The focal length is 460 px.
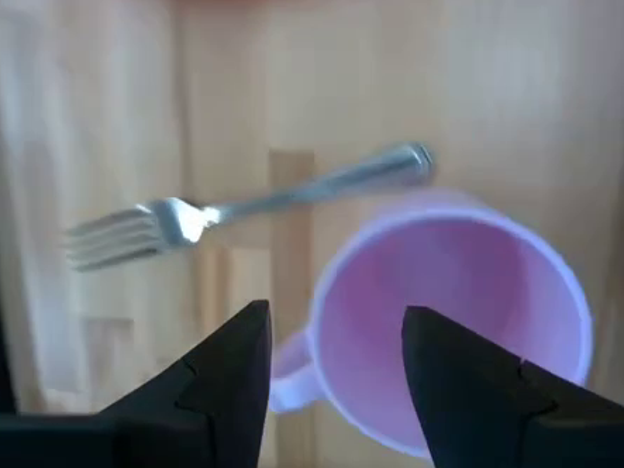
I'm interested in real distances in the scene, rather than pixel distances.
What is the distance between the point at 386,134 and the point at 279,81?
6.2 centimetres

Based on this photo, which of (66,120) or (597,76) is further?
(66,120)

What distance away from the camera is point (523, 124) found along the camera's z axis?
218 mm

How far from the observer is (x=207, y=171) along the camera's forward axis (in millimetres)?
253

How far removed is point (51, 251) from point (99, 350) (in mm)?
70

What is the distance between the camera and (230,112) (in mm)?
245

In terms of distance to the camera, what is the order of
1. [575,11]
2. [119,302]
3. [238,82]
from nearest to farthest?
1. [575,11]
2. [238,82]
3. [119,302]

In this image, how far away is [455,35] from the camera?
0.715 feet

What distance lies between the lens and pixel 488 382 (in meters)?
0.068

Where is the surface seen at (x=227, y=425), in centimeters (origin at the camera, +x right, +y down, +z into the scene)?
(-1.2, 2.8, 6.5)

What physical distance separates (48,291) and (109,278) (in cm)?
4.8

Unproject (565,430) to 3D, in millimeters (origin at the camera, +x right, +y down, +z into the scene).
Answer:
(29, 22, 52)

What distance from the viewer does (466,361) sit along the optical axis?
75 millimetres

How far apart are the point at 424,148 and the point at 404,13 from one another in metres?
0.065

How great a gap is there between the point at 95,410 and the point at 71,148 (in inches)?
6.70

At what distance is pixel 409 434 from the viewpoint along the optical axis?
0.162m

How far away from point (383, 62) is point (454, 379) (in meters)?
0.184

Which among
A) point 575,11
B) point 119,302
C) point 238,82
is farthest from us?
point 119,302

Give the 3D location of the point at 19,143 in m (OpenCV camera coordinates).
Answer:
(-0.182, -0.056, 0.275)

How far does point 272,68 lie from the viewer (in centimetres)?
23.7

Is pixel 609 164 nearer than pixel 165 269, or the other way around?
pixel 609 164

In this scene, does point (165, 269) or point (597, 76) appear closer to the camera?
point (597, 76)

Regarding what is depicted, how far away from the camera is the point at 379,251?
0.240 meters
